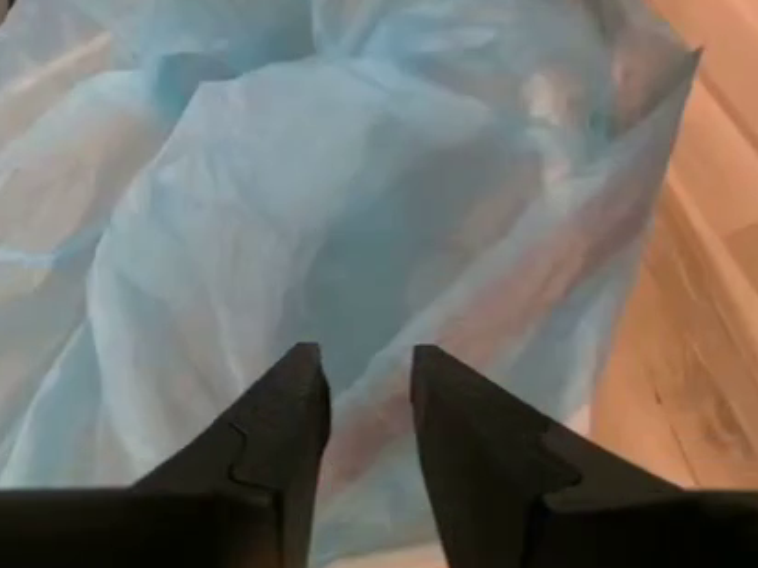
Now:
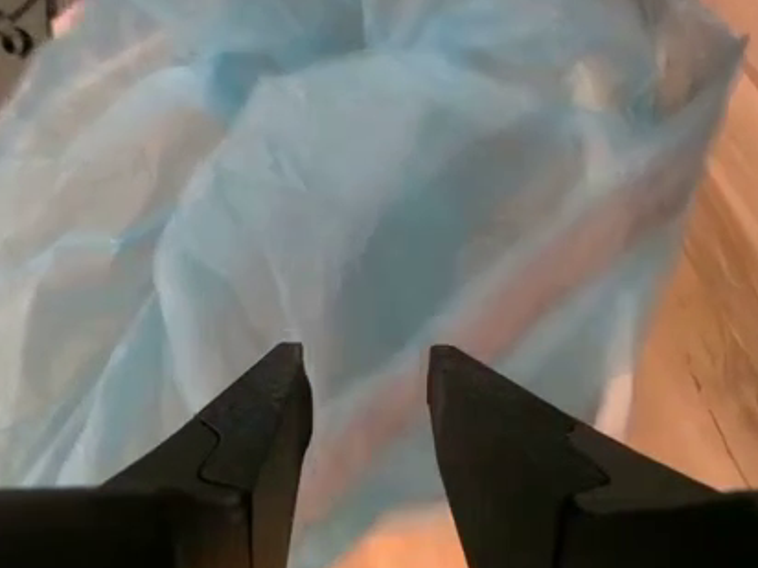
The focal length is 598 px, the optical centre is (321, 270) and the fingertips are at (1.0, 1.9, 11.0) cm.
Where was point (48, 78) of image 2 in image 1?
out of view
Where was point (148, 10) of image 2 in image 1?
[85, 8]
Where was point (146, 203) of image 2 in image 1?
[82, 216]
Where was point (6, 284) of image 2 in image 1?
out of view
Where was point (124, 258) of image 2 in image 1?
[57, 275]
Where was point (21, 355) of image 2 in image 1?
out of view
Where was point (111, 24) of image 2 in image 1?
[50, 24]
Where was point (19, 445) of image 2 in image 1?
out of view
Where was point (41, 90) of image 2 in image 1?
out of view
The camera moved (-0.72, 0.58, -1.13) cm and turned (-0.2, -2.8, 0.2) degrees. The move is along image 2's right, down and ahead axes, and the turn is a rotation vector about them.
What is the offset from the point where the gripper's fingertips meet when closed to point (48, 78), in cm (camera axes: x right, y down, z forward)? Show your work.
In image 1: out of view, so can't triangulate
Depth ~ 21.5 cm
Right of the camera = (x - centre x) * depth / focal length = (48 - 321) * 21.5 / 598 = -9.8 cm
Down from the camera = (y - centre y) * depth / focal length = (78 - 270) * 21.5 / 598 = -6.9 cm
From the fingertips = (right, down, depth) - fingertips = (-9.8, -6.9, 21.5) - (1.0, 1.9, 11.0) = (-10.8, -8.8, 10.5) cm
Would the fingertips close on that exact spot? no
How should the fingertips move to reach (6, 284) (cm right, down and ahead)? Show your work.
In image 1: out of view, so can't triangulate
Depth ~ 20.1 cm
Right of the camera = (x - centre x) * depth / focal length = (6 - 321) * 20.1 / 598 = -10.6 cm
Down from the camera = (y - centre y) * depth / focal length = (284 - 270) * 20.1 / 598 = 0.5 cm
From the fingertips = (right, down, depth) - fingertips = (-10.6, 0.5, 20.1) - (1.0, 1.9, 11.0) = (-11.6, -1.4, 9.1) cm
Would the fingertips close on that exact spot? no
